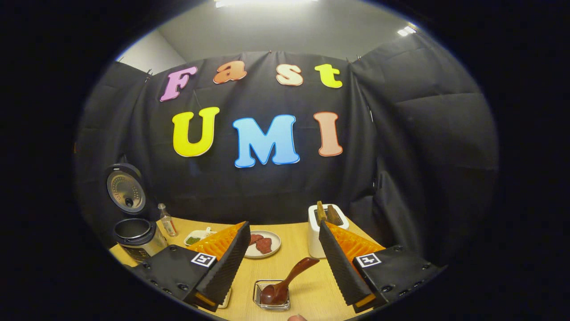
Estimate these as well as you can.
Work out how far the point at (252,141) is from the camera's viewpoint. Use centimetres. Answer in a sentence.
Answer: That's 75.8 centimeters.
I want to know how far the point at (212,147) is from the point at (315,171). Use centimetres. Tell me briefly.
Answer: approx 60.4 centimeters
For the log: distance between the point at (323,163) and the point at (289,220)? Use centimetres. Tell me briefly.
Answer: ~41.9 centimeters
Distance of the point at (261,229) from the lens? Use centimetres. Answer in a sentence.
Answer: The point at (261,229) sits about 62.7 centimeters away.
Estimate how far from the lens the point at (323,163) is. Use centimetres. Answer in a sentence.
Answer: The point at (323,163) sits about 79.6 centimeters away.
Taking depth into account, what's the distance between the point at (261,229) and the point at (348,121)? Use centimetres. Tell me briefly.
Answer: approx 88.0 centimeters
